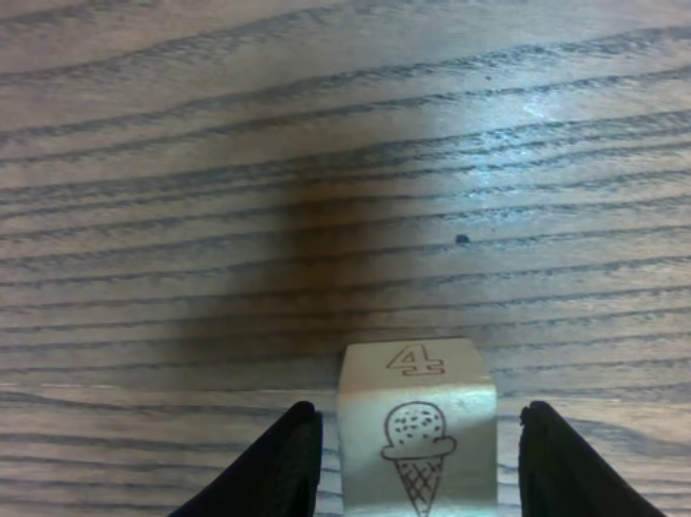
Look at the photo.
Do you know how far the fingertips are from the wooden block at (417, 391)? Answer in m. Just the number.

0.012

